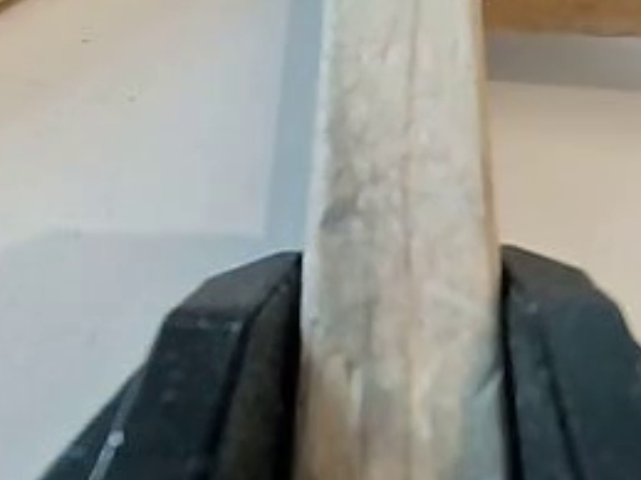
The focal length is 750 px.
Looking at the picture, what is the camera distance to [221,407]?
6.6 cm

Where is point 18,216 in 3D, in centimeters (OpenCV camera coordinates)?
(-4.6, -0.4, 12.4)

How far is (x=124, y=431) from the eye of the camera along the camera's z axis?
6.6 centimetres

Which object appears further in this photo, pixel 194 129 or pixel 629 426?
pixel 194 129

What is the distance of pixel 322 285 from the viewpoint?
82 millimetres

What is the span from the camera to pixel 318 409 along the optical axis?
7.5cm

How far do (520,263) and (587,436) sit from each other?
0.028 m

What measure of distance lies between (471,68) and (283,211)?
0.138 ft

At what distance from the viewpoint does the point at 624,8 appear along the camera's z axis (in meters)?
0.114

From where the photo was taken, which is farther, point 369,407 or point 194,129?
point 194,129

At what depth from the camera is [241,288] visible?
0.082 m

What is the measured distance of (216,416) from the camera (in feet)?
0.213

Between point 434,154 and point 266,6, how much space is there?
6.9cm

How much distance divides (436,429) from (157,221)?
0.218 feet

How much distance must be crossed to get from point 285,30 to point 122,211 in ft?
0.148

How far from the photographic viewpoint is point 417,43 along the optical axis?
0.097m

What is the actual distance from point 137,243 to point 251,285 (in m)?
0.044

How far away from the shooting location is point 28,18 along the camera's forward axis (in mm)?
143

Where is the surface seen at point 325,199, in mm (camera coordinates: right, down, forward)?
(1, -5, 88)

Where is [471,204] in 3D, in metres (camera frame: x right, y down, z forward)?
(0.017, -0.004, 0.084)
